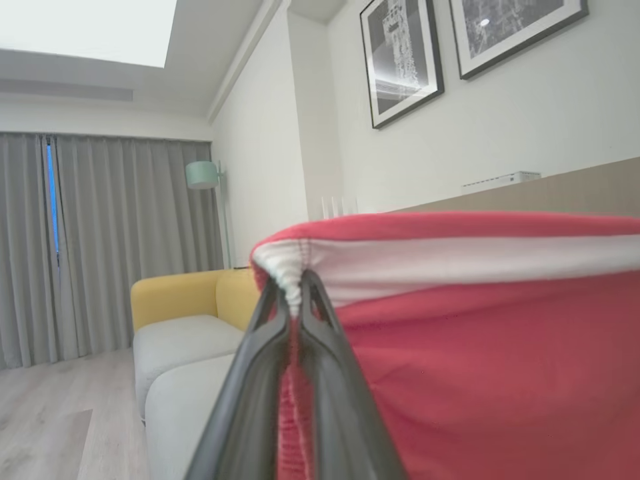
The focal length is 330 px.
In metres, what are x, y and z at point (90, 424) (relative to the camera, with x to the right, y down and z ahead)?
(-1.125, 0.907, 1.435)

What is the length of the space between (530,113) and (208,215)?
2.937 metres

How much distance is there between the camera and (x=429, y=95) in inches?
55.77

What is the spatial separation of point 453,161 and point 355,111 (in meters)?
0.709

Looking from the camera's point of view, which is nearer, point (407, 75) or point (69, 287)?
point (407, 75)

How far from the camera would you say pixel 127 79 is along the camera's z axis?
2606 mm

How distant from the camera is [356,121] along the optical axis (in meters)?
1.855

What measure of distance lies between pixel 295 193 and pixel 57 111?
8.111ft

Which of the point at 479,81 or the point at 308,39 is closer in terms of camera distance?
the point at 479,81

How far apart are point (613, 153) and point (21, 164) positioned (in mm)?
3786

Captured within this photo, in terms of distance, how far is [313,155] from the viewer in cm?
188.3

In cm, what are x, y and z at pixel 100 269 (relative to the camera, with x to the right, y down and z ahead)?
(-202.0, 27.1, 280.2)

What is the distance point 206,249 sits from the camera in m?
3.332

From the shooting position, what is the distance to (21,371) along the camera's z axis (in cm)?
226.3

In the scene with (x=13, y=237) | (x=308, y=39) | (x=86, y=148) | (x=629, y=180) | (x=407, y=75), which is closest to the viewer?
(x=629, y=180)

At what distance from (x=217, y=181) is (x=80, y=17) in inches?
57.93

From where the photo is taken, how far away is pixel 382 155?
170.5 centimetres

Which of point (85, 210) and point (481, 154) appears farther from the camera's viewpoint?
point (85, 210)

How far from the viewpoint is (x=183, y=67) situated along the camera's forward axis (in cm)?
259.7

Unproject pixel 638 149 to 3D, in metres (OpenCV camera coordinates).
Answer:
(0.844, -0.240, 0.906)

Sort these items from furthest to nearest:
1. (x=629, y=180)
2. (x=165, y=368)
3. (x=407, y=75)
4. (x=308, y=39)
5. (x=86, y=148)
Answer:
(x=86, y=148) → (x=308, y=39) → (x=407, y=75) → (x=165, y=368) → (x=629, y=180)

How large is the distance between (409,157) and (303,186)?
1.911 feet

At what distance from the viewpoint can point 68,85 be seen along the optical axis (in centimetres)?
253.2
